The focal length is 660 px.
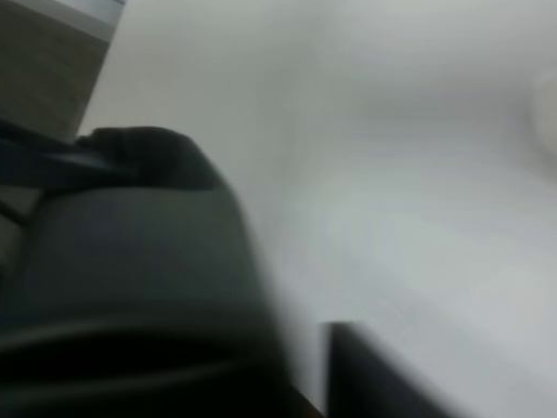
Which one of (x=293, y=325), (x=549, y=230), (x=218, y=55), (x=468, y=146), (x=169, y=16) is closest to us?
(x=549, y=230)

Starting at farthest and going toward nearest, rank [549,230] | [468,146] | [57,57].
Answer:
[57,57] > [468,146] > [549,230]

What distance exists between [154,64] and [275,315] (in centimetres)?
35.1

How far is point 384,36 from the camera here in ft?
1.599

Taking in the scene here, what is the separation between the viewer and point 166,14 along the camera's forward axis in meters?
0.732

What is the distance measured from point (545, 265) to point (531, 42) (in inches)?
5.31

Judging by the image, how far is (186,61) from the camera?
0.680m

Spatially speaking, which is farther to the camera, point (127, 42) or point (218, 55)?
point (127, 42)

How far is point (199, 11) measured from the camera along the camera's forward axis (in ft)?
2.236

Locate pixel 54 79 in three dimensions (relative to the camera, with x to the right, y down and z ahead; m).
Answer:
(-0.861, -0.498, 2.598)

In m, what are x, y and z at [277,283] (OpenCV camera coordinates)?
(0.000, 0.058, 0.515)

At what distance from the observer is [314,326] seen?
0.477 meters

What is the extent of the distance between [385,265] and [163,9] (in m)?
0.439

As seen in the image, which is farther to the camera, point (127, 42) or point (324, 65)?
point (127, 42)

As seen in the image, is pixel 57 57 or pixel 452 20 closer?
pixel 452 20

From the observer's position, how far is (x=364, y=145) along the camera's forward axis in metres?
0.479

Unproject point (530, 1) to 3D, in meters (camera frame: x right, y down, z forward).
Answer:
(0.152, -0.125, 0.405)

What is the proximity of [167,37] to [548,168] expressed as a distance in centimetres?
46.8

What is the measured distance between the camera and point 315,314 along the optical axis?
0.478 m

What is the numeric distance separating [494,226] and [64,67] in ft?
7.946

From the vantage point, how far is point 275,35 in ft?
1.906

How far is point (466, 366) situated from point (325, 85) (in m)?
0.244

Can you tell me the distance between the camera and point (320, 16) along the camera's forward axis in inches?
21.39
